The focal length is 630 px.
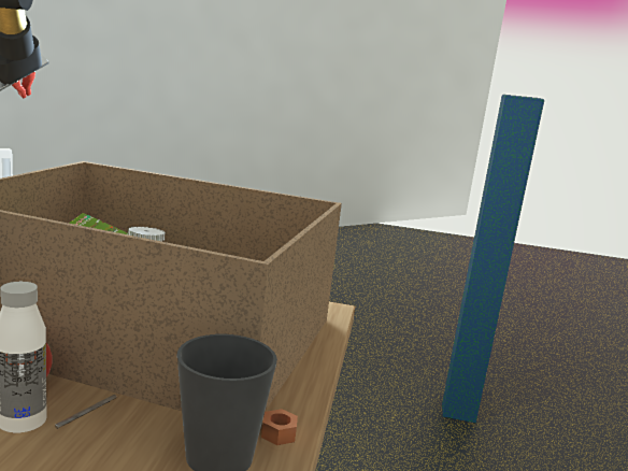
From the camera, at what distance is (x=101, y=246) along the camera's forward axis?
0.60 m

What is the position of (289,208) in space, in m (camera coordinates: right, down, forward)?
(-0.034, -0.037, 0.851)

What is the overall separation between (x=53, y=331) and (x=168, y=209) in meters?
0.30

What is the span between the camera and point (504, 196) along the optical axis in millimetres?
2154

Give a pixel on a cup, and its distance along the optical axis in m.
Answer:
[223, 402], 0.495 m

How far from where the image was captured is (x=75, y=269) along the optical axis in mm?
611

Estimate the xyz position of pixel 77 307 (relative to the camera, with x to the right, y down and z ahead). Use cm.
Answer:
(-24.0, 7.3, 62.1)

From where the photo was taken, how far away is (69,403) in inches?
23.75

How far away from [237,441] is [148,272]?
18.1 cm

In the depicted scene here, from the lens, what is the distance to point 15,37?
880mm

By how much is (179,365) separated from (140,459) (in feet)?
0.33

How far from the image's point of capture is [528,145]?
210.3 cm

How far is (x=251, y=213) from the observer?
0.87m

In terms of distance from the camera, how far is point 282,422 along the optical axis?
60.7cm

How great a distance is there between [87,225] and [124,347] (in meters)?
0.28
